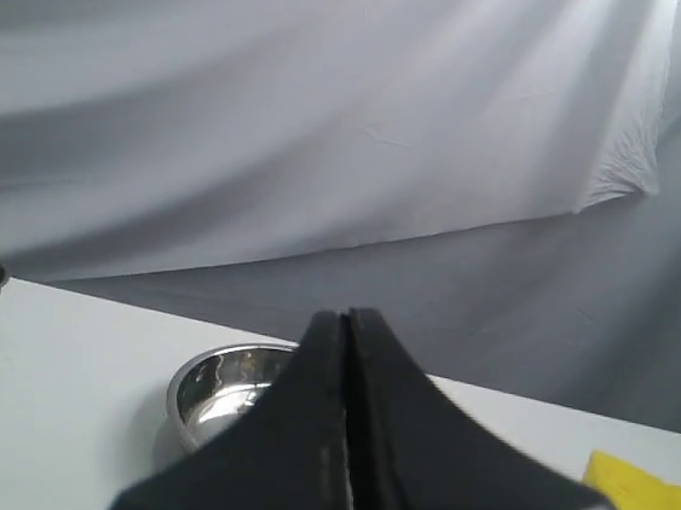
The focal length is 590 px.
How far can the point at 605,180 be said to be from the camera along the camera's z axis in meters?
1.111

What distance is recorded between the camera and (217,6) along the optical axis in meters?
0.955

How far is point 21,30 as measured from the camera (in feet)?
3.027

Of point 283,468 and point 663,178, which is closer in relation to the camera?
point 283,468

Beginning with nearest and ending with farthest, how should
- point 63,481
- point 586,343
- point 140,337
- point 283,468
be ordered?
1. point 283,468
2. point 63,481
3. point 140,337
4. point 586,343

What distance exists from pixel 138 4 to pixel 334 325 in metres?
0.981

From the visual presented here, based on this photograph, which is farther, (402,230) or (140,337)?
(402,230)

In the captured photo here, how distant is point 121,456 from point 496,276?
34.31 inches

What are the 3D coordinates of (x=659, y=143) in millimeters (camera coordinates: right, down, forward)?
(588, -207, 1095)

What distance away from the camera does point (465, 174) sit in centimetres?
109.0

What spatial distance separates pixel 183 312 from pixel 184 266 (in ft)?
0.318

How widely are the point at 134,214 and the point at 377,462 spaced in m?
1.052

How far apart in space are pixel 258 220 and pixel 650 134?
73.3 centimetres

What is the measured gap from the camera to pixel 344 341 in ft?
0.331

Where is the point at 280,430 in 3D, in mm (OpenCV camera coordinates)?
(-7, 21, 73)

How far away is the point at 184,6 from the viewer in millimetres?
948

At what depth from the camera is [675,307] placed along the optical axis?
47.91 inches

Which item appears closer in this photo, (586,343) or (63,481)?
(63,481)

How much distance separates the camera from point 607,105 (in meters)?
1.058

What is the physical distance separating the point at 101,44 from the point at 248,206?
0.356 m

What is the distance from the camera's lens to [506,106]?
1048 mm

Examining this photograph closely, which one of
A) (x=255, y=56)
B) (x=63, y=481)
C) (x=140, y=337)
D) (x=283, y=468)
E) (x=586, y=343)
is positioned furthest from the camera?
(x=586, y=343)

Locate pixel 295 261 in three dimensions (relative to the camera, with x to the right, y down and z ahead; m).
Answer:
(-0.085, 0.012, 1.128)
